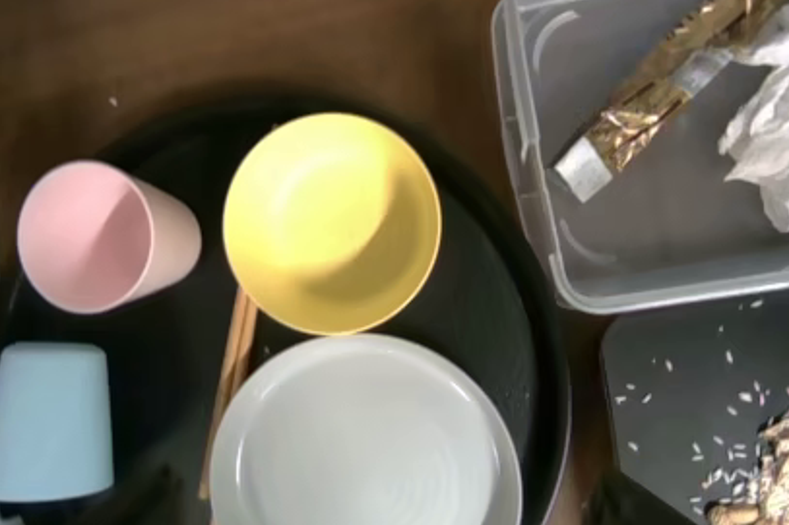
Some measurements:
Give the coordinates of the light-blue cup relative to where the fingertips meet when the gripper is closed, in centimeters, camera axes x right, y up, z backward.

(-19.0, -6.9, -25.8)

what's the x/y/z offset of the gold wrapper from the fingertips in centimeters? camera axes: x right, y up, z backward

(16.6, 14.9, -24.6)

